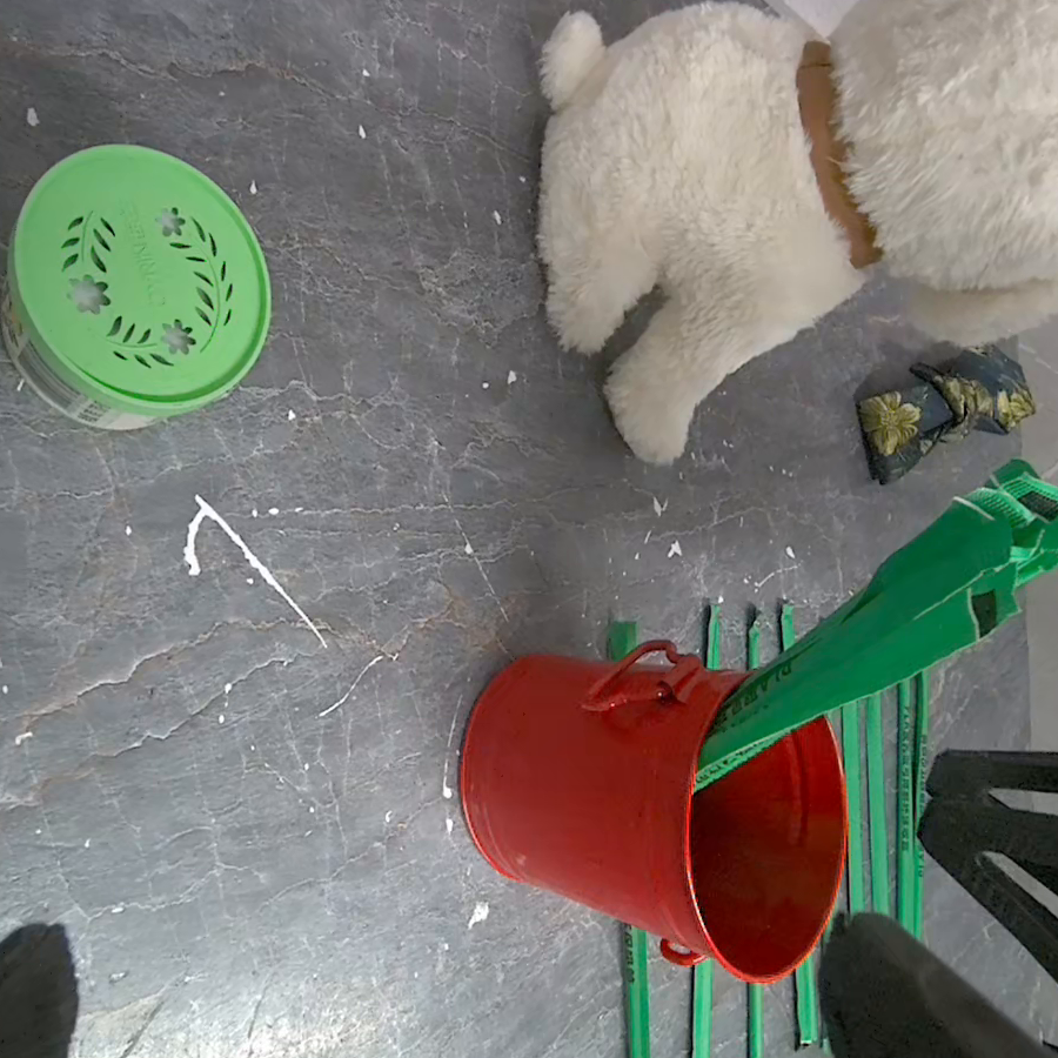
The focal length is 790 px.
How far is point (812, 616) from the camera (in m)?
0.49
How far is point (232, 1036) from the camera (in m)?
0.26
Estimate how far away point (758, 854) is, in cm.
29.8
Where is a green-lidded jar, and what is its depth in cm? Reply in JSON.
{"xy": [138, 288], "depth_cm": 21.1}
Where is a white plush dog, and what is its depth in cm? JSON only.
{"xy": [669, 194], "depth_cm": 32.0}
